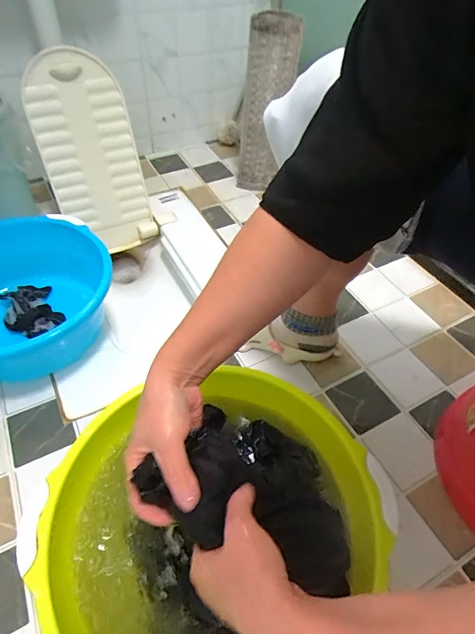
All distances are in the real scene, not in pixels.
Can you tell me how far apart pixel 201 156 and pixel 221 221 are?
1.352 ft

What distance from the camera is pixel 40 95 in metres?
0.852

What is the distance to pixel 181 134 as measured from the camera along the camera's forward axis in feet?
4.116

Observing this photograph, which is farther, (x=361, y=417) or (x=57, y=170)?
(x=57, y=170)

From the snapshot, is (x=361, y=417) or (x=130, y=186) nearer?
(x=361, y=417)

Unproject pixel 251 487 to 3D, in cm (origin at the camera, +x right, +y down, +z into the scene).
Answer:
(1.2, 14.6, 33.4)

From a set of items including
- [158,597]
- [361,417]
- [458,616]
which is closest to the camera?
[458,616]

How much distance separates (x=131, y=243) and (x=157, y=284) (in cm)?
12.9

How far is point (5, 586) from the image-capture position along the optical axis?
1.617ft

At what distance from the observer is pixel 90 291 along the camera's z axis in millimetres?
829

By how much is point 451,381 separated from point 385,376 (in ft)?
0.393

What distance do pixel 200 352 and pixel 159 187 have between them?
0.962m

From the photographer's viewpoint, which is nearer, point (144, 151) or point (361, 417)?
point (361, 417)

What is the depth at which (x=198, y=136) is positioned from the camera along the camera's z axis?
1.266 meters

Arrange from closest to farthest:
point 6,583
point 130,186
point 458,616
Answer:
1. point 458,616
2. point 6,583
3. point 130,186

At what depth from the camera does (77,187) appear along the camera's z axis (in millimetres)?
931

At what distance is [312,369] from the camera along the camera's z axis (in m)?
0.719

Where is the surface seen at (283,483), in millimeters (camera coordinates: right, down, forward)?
(56, 200, 466)

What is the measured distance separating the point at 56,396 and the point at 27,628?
0.319 meters

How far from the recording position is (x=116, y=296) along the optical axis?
39.94 inches

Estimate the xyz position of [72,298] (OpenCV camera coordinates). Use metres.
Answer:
(-0.348, -0.040, 0.821)

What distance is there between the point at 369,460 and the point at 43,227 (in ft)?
2.374

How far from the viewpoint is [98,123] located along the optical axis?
3.002ft
